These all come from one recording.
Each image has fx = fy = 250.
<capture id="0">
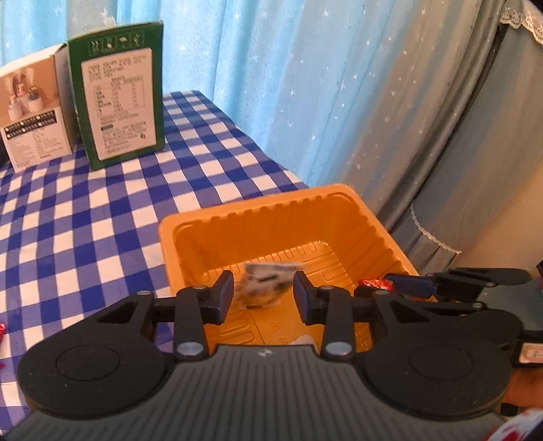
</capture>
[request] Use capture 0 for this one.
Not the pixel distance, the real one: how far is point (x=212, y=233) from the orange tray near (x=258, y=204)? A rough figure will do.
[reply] 5 centimeters
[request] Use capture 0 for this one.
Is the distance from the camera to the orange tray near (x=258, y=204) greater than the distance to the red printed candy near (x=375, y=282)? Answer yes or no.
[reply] yes
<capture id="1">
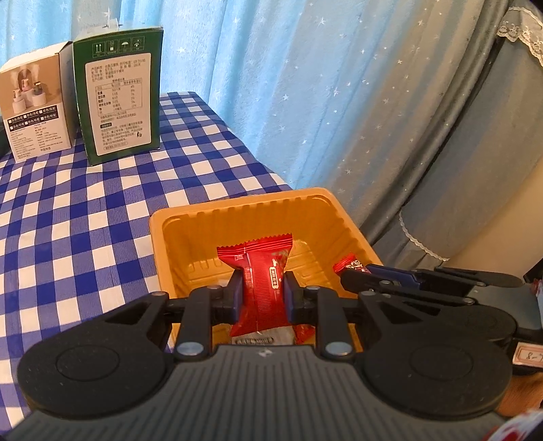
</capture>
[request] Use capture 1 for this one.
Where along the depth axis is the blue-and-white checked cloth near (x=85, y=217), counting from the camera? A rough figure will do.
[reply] 27 centimeters
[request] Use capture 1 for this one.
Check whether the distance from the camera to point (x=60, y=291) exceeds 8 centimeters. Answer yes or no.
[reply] yes
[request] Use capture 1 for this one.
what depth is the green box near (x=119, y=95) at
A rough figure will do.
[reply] 28 centimeters
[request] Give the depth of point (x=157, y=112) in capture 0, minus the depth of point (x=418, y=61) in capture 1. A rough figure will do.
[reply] -36 centimeters
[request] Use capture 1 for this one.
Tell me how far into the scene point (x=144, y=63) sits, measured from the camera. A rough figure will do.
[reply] 27 centimeters
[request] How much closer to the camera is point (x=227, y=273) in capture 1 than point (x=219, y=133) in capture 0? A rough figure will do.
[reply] 16 centimeters
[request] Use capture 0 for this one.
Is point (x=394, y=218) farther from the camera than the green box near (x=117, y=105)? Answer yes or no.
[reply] yes
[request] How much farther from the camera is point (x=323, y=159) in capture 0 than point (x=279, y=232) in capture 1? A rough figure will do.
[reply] 64 centimeters
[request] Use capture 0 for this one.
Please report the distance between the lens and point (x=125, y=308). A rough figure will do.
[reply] 8 centimeters
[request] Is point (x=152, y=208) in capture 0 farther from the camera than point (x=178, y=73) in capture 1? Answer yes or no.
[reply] no
